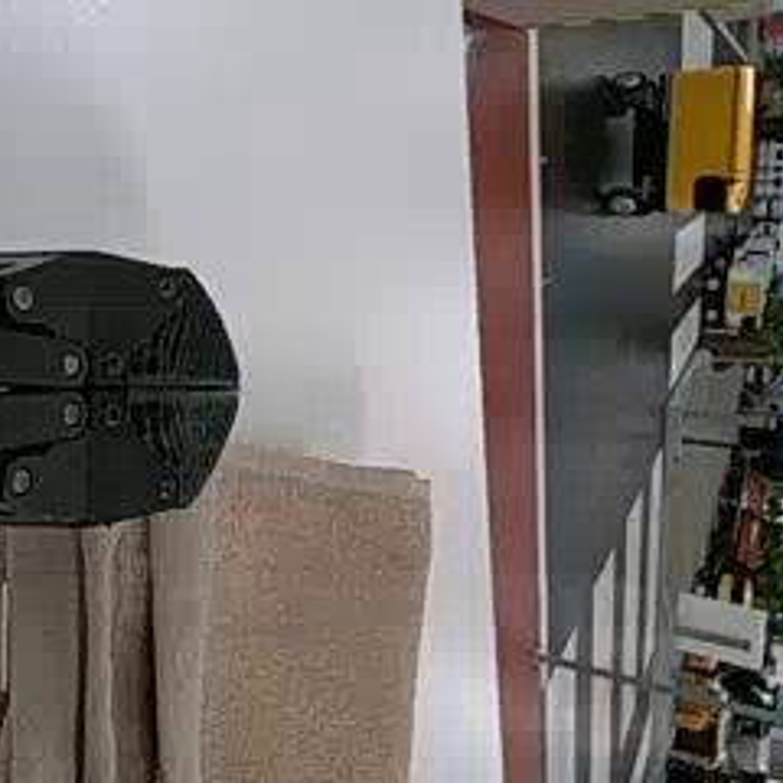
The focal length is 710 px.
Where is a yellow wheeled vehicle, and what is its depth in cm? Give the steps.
Location: (690, 106)
Edge pixels: (678, 73), (678, 210)
Size in the image = 210 - 73 = 137 px
Physical size ≈ 70.4 cm
Depth = focal length · physical size / size in the image = 710 · 70.4 / 137 = 364.8 cm
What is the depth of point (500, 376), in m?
2.833
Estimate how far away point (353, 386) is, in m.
0.387
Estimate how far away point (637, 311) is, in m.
5.325
